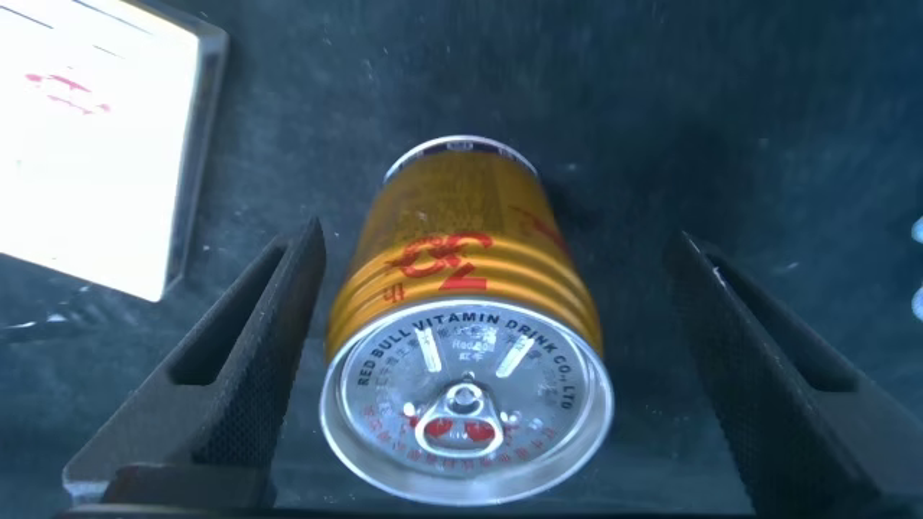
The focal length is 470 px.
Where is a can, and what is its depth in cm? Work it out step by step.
Location: (469, 398)
Edge pixels: (326, 349), (589, 296)
Span in pixels = sqrt((589 - 326)^2 + (349 - 296)^2) = 268 px
Physical span: about 5.5 cm
Depth = focal length * physical span / span in pixels = 470 * 5.5 / 268 = 9.6 cm
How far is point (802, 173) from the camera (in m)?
0.16
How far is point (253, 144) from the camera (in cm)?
15.6
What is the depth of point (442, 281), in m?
0.09
